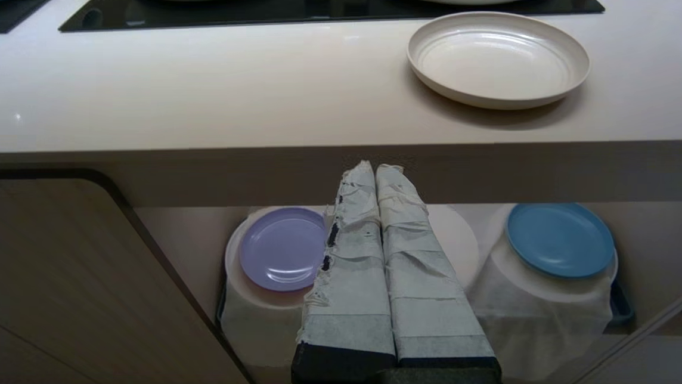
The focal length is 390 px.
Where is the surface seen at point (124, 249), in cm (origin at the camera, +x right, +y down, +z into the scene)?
(-29.7, 7.9, 52.9)

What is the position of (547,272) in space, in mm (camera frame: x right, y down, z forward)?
(383, 150, 715)

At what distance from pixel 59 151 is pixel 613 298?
36.20 inches

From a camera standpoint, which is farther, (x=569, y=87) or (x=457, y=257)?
(x=457, y=257)

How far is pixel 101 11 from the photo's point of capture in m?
0.642

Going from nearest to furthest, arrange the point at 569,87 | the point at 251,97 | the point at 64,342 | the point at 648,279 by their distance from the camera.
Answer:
the point at 569,87, the point at 251,97, the point at 648,279, the point at 64,342

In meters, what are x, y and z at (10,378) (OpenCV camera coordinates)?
(-0.890, 0.502, 1.030)

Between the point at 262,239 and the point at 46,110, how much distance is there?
1.468ft

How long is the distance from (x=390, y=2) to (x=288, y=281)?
0.520m

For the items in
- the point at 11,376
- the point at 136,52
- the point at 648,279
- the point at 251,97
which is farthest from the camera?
the point at 11,376

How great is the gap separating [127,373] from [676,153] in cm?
115.7

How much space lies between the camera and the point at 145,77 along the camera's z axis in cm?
49.6

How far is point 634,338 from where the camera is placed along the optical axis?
734 millimetres

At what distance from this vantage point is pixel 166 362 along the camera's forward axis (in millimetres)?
877

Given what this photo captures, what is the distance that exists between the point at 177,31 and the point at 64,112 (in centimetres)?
20.6

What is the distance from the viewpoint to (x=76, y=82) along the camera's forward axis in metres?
0.500

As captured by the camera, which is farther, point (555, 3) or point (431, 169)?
point (555, 3)

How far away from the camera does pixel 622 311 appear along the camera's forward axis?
71.7 cm

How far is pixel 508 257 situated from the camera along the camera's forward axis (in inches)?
30.21

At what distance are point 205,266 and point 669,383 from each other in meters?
1.110

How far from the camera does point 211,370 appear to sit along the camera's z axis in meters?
0.898

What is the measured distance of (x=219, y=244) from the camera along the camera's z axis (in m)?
0.788

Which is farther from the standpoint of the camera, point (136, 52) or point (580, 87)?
point (136, 52)
